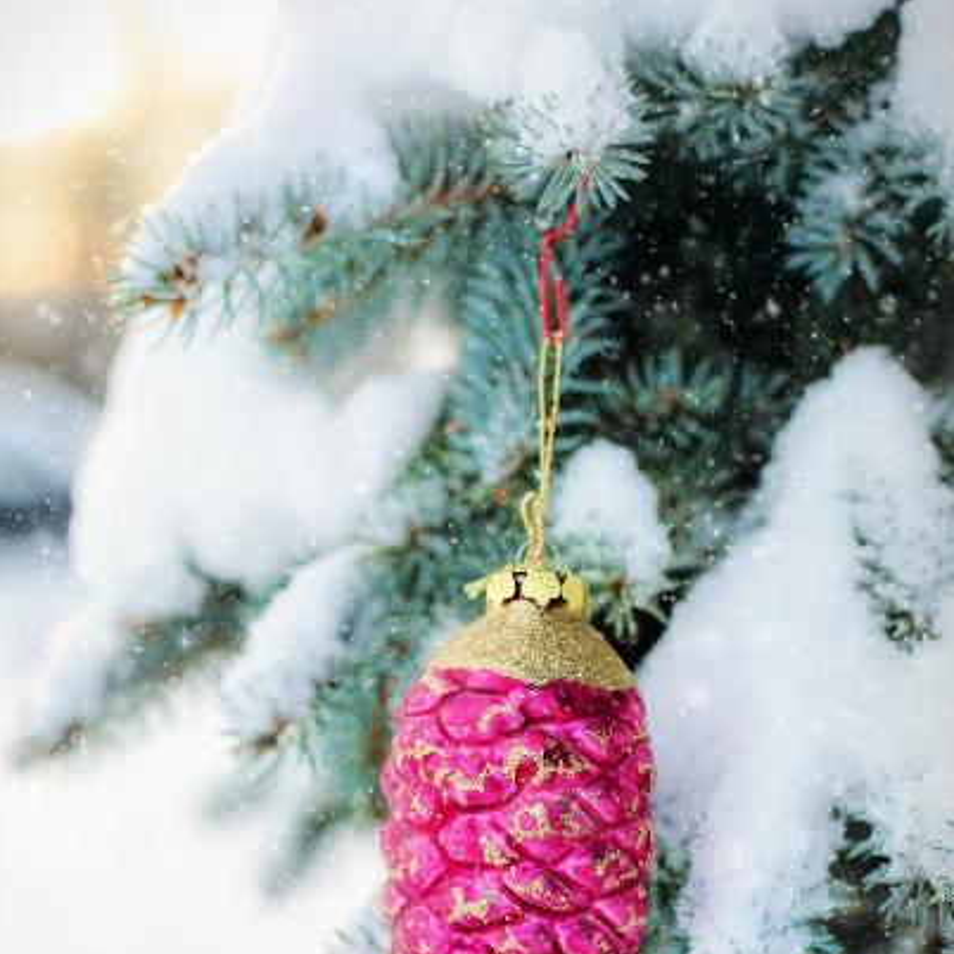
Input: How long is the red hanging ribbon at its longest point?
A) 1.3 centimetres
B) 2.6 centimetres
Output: B
